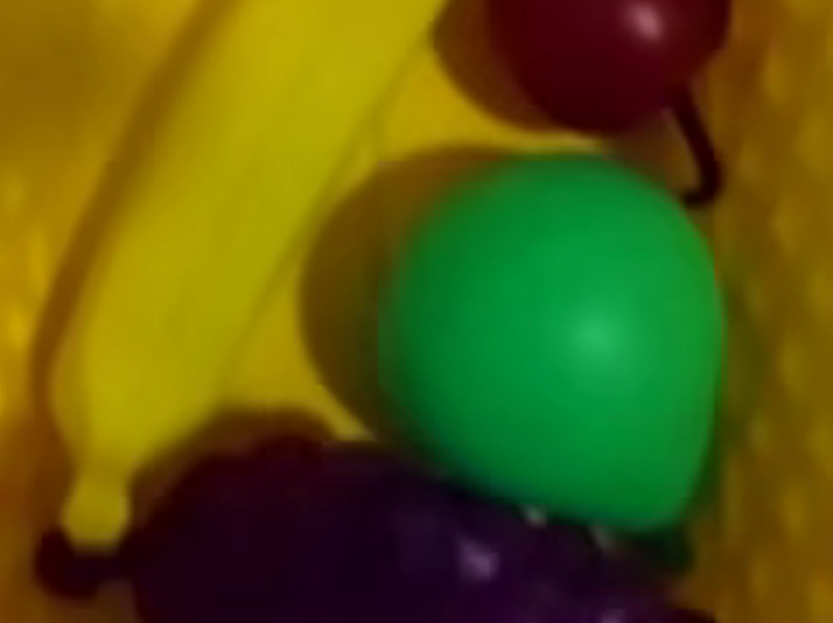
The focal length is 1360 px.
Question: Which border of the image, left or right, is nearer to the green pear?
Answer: Right

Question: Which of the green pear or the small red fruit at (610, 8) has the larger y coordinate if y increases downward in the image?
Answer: The green pear

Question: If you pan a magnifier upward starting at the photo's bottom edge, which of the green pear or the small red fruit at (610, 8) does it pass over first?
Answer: The green pear

